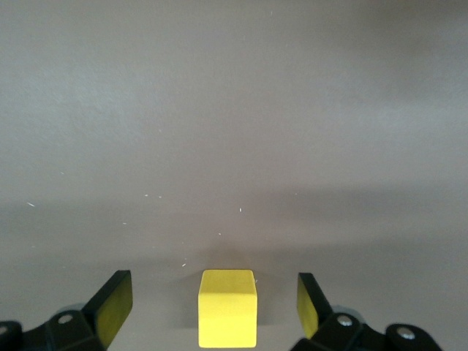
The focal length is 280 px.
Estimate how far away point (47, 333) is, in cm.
10.0
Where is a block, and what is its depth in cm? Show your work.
Pixel: (227, 306)
Endpoints: (197, 308), (257, 308)
Apparent span = 257 - 197 = 60 px
True span ≈ 5.0 cm
Distance from the camera = focal length * true span / apparent span = 280 * 5.0 / 60 = 23.3 cm
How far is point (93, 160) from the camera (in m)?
0.264
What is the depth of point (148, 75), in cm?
25.6
